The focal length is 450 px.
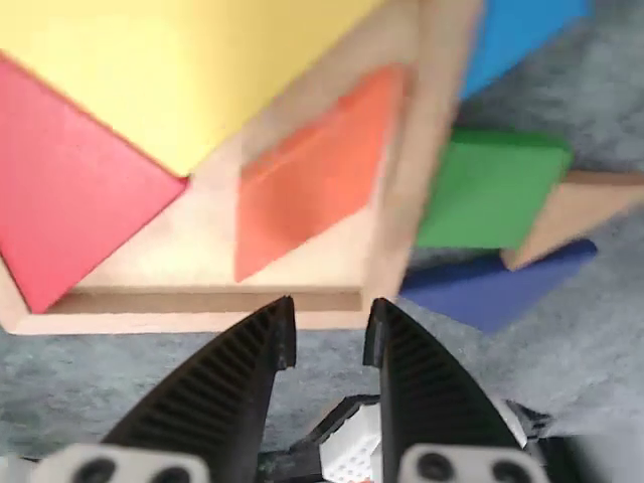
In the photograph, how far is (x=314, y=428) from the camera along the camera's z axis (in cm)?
23.7

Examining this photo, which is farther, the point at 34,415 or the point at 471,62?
the point at 34,415

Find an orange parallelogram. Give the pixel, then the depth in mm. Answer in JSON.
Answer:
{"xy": [317, 166], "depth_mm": 113}

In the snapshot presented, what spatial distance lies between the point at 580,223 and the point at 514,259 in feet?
0.071

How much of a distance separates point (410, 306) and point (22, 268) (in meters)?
0.125

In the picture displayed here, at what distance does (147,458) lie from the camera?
7.3 centimetres

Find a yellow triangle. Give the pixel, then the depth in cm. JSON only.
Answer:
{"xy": [192, 60], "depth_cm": 9.1}

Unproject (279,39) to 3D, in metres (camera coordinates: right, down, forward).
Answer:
(-0.010, -0.040, 0.090)

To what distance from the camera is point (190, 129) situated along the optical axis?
0.101 metres

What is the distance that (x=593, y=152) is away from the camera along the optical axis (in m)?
0.130

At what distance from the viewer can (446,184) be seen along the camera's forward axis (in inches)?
4.89

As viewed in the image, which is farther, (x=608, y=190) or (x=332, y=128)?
(x=608, y=190)

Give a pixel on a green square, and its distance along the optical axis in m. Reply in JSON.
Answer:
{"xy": [493, 185], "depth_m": 0.126}

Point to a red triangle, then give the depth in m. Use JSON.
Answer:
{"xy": [70, 192], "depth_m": 0.110}

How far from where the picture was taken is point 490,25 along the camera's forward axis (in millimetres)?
97

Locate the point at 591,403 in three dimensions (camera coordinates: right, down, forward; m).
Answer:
(0.144, 0.090, 0.253)

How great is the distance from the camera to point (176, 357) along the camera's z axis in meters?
0.175

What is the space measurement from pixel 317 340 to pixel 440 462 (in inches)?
4.26

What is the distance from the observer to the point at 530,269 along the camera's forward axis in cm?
15.1

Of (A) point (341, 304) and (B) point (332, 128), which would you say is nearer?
(B) point (332, 128)

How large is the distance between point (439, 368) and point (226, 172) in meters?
0.072
